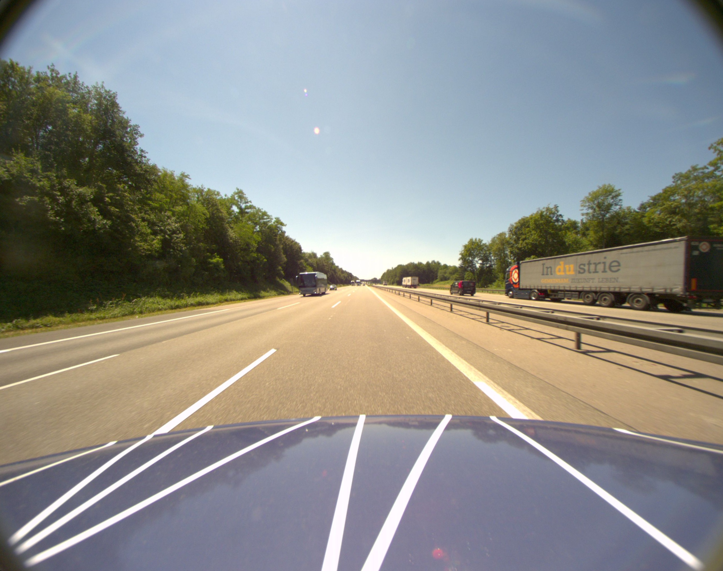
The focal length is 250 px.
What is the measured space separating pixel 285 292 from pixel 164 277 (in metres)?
24.0

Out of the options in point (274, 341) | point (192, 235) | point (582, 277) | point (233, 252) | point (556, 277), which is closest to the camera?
point (274, 341)

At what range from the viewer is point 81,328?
38.7ft

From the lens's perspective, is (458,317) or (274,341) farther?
(458,317)

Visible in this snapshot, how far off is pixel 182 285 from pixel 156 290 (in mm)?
4089

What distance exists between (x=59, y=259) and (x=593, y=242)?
76381 mm

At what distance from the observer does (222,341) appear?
26.0 feet

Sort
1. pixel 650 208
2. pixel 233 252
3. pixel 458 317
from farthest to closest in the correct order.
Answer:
pixel 650 208
pixel 233 252
pixel 458 317

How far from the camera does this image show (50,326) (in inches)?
473

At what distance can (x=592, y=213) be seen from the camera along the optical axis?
49581 mm

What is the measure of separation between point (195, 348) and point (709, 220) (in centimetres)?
6040

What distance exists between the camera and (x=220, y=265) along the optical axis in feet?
107

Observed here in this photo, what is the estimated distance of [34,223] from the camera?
14494mm

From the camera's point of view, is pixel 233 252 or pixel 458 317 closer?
pixel 458 317

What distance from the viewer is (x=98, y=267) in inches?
716

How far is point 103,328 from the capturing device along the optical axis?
1150 cm

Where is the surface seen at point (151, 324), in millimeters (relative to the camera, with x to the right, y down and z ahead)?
(-10384, 1770, 12457)

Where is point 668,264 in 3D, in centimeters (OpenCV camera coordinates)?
(1646, -128, 1369)

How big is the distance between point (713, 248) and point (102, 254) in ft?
123

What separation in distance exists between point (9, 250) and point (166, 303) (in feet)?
25.8

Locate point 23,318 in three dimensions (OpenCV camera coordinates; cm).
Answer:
(-1653, 146, 1237)

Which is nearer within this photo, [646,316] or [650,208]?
[646,316]

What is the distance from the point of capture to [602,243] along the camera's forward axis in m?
53.2
